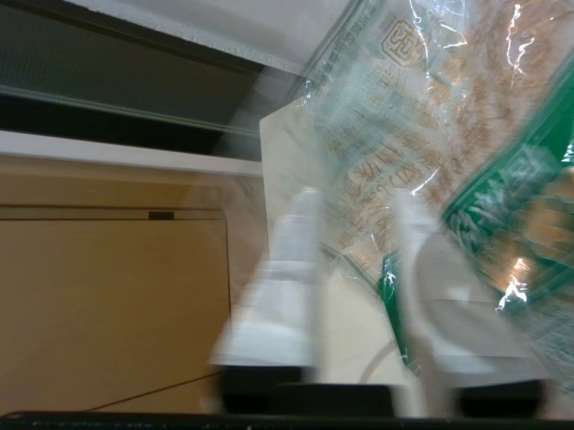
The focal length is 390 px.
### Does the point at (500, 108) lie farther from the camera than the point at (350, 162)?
No.

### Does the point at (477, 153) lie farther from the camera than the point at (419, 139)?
No.

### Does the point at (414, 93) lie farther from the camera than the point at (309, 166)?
No.

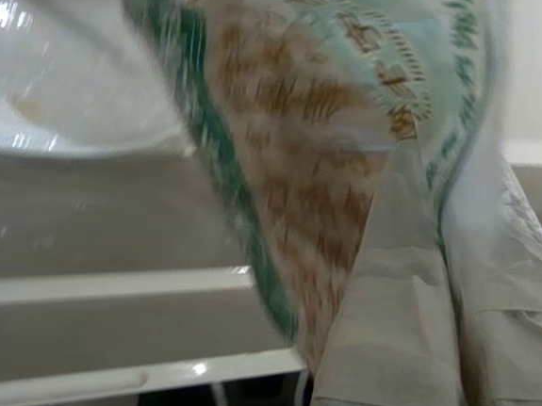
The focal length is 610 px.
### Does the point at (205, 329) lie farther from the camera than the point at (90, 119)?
No.

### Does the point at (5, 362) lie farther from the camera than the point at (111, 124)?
No.

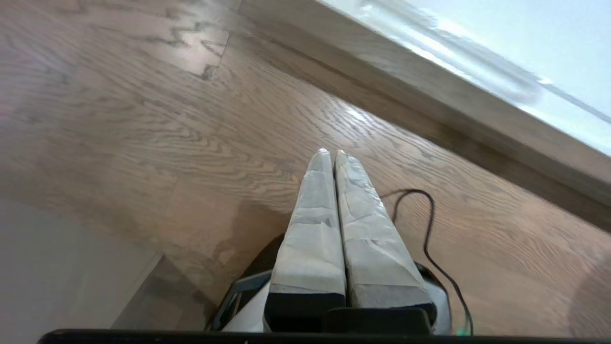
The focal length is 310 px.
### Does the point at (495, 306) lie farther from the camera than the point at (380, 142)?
Yes.

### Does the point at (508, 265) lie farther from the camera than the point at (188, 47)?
Yes.

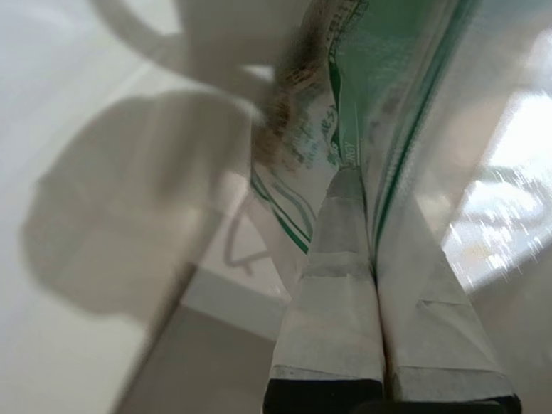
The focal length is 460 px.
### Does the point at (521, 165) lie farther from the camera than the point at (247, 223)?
No.

